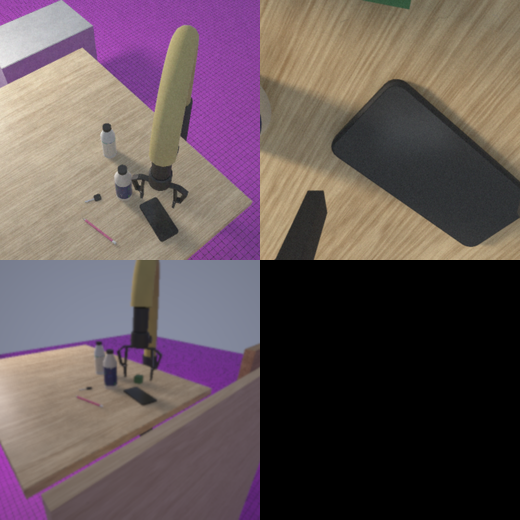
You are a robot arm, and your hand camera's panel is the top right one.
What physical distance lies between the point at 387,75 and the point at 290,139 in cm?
8.0

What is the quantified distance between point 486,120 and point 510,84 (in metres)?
0.027

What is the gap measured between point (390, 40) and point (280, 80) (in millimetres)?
71

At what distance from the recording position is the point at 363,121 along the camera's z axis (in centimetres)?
19.4

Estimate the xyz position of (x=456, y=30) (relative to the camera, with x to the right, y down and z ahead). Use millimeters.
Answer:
(37, -55, 172)

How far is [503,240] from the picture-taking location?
25.1 cm

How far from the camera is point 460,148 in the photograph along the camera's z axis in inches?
7.86

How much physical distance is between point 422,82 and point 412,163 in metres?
0.055

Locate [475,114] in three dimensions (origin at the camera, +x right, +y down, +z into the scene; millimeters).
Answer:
(54, -9, 196)

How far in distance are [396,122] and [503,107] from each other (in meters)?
0.068

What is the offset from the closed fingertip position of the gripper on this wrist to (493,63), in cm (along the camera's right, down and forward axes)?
(4.4, -7.3, 2.7)

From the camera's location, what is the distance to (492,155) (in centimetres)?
21.1

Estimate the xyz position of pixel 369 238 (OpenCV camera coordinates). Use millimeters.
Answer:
(-17, 88, 257)

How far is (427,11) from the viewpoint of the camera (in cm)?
16.8

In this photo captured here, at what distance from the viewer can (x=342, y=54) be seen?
0.598 ft

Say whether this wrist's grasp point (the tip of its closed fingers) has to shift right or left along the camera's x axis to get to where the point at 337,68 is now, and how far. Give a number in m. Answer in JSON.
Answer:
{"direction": "left", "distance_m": 0.047}

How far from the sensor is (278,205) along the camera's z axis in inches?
9.58

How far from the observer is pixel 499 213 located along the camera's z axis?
0.226m

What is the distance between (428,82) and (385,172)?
0.222ft

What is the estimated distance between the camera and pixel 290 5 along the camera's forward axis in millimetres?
171
